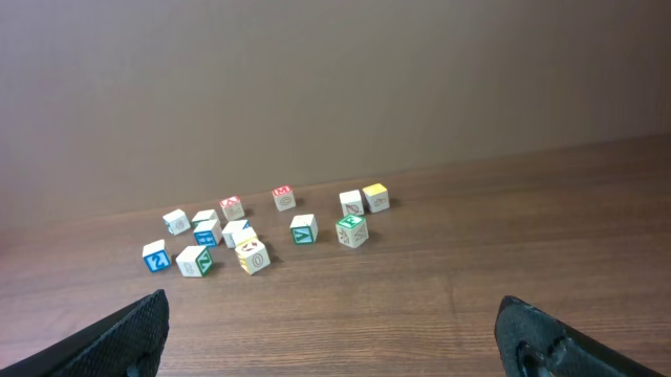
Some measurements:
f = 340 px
[request] If the pale cube at (x=194, y=260) tows the green-faced cube at (x=350, y=226) behind it, which way is the pair heading in the image, right or left?
[reply] left
[request] In a horizontally flipped copy of this image, which side of the green-faced cube at (x=350, y=226) would the pale cube at (x=194, y=260) be on, left or right?
[reply] right
